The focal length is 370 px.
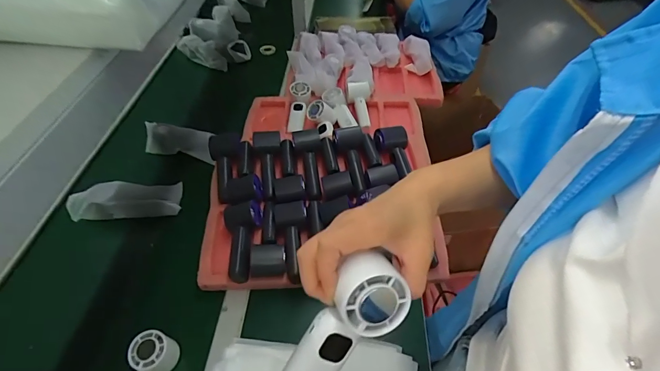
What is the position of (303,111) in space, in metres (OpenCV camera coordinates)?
(-0.066, -0.184, 0.934)

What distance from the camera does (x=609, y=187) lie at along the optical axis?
224 mm

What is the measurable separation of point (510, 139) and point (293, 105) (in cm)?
66.4

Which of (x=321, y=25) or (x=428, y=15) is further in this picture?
(x=428, y=15)

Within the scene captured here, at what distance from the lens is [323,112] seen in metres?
0.872

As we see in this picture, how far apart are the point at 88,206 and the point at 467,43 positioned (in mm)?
1446

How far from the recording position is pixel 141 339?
540 mm

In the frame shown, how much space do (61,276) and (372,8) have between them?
1.394 meters

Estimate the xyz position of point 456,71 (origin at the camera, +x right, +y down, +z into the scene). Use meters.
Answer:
(0.528, -0.476, 1.558)

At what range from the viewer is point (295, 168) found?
0.734 m

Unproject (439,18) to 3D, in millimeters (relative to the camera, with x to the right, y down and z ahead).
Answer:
(405, -619, 1384)

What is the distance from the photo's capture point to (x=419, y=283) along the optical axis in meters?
0.296

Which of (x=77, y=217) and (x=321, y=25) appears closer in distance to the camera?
(x=77, y=217)

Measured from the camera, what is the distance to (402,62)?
112.2cm

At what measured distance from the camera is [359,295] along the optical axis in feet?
0.874

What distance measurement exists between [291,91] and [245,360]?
2.037 feet

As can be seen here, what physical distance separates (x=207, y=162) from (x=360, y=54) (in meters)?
0.555

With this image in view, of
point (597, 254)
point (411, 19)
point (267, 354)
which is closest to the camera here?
point (597, 254)

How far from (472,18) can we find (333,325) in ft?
5.049

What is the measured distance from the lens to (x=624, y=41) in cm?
23.0

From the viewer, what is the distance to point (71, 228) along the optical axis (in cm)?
73.2

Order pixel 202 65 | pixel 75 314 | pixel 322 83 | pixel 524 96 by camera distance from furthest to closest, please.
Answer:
pixel 202 65
pixel 322 83
pixel 75 314
pixel 524 96

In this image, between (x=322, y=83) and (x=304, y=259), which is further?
(x=322, y=83)
